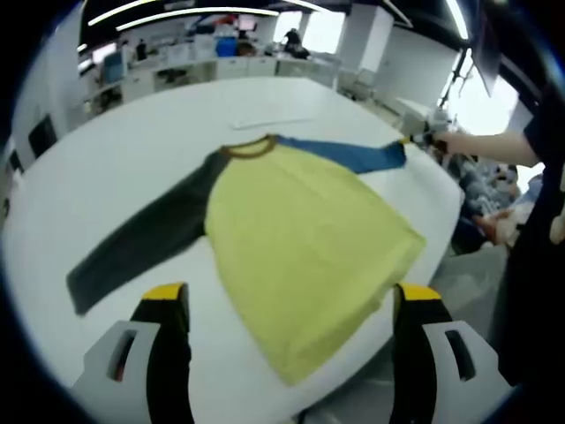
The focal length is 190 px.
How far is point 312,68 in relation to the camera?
6.783 feet

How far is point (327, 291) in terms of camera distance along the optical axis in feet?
0.782

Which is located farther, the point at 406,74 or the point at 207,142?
the point at 406,74

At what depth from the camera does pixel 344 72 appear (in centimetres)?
272.3

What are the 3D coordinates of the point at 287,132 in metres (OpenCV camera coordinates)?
(-0.007, -0.212, 0.499)

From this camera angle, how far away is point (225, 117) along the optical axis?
510mm

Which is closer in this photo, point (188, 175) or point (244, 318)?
point (244, 318)

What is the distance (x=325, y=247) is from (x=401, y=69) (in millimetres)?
5282

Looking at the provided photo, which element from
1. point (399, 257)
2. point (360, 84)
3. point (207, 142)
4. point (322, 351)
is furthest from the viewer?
point (360, 84)

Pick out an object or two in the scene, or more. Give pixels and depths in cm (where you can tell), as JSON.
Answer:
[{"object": "brown collar", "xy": [250, 147], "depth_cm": 41.4}, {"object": "dark grey sleeve", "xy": [141, 247], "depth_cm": 21.7}, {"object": "white table", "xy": [106, 159]}, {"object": "yellow shirt", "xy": [300, 252], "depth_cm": 27.1}]

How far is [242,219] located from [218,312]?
0.471 ft

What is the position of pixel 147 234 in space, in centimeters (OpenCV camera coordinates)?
(-22.3, 4.2, 23.1)

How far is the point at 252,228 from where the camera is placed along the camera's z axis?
280mm

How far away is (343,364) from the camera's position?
175 millimetres

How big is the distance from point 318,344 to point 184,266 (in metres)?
0.208

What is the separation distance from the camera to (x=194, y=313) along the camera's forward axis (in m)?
0.189

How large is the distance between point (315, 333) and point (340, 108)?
2.760 ft

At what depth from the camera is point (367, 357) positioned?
182 mm
